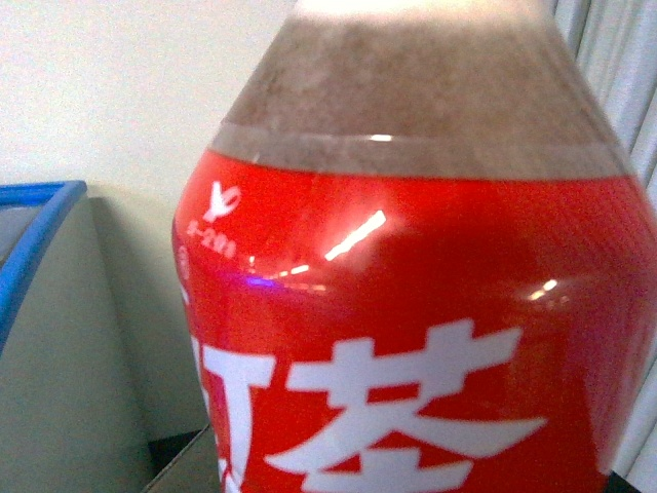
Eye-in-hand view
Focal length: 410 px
depth at the point at [420, 414] (centimetres): 11.5
the point at [441, 348] range from camera (centimetres): 11.7
depth of the point at [376, 367] (centimetres): 11.6
camera-to-point at [323, 388] distance (centimetres): 11.6
the point at [6, 303] depth (from camera) (centimetres): 39.8
depth to the point at [375, 411] (centimetres): 11.5
